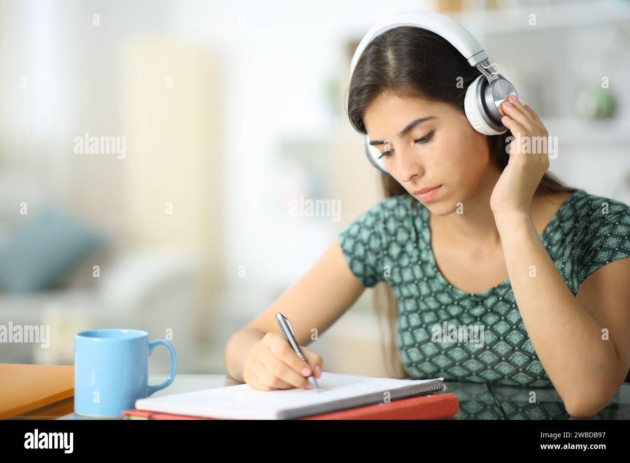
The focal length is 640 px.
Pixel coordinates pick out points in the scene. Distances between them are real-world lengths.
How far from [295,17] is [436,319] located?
9.56 ft

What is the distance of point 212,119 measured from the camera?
3951 mm

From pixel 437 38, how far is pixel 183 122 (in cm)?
309

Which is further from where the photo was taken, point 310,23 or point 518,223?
point 310,23

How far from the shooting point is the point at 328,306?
1.22 meters

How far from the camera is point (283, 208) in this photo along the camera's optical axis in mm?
3408

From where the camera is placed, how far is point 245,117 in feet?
12.8

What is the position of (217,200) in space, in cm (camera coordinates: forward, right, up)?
(404, -61, 19)

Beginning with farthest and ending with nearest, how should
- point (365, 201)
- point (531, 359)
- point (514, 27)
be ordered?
point (365, 201) → point (514, 27) → point (531, 359)

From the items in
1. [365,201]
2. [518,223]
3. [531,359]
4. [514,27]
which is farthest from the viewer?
[365,201]

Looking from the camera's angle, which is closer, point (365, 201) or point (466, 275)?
point (466, 275)

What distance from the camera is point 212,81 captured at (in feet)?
12.9

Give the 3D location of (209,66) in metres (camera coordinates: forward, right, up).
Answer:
(3.88, -0.64, 1.00)

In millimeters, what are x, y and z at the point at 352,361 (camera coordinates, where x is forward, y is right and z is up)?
(2963, 173, -601)

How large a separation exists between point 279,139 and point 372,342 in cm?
125

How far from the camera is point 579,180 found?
2.52 m

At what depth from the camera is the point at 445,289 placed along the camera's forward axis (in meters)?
1.17

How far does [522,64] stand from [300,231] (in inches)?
57.9

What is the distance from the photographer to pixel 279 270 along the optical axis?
3.76 meters

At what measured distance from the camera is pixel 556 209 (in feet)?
3.68

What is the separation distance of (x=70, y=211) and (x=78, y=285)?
0.97 metres

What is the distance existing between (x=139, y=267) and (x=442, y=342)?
2.24m

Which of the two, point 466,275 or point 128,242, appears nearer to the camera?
point 466,275
